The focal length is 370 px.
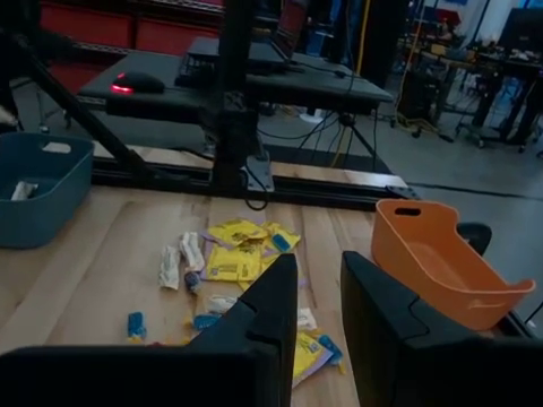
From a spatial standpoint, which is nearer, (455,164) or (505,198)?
(505,198)

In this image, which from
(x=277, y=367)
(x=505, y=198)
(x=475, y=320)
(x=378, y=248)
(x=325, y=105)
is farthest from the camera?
(x=505, y=198)

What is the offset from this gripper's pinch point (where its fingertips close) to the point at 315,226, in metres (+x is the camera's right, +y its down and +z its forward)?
(0.062, 0.020, 0.507)

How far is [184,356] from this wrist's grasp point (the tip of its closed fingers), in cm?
7.6

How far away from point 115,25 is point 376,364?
264.8 centimetres

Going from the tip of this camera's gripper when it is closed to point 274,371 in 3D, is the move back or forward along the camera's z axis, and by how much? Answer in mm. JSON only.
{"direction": "back", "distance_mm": 51}

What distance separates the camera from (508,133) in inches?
172.99

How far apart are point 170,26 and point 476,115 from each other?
12.803ft

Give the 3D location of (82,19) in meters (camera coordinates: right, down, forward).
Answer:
(-1.151, -1.116, 2.228)

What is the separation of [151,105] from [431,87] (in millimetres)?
4501

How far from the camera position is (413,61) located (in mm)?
4731

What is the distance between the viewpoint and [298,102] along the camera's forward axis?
93.4 centimetres

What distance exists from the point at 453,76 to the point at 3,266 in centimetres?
509.5

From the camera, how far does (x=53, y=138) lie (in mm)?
580

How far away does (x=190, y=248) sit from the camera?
49.3 centimetres

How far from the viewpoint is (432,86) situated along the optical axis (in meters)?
4.55

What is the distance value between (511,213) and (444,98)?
223.2 cm

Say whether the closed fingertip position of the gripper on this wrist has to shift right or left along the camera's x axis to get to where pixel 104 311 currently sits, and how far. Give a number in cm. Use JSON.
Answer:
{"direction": "left", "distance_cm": 19.3}

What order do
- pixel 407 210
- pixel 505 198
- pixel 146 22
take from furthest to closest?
pixel 505 198 → pixel 146 22 → pixel 407 210

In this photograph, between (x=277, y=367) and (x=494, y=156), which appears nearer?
(x=277, y=367)

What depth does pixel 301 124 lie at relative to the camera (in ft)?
11.65

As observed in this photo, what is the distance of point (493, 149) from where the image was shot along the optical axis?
4.24 m

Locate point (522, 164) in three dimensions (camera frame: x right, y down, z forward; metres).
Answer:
(2.718, -0.422, 3.928)

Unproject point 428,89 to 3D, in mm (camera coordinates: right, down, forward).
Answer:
(1964, -1423, 4572)

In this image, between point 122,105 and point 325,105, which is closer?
point 122,105

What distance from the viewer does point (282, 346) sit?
6.6cm
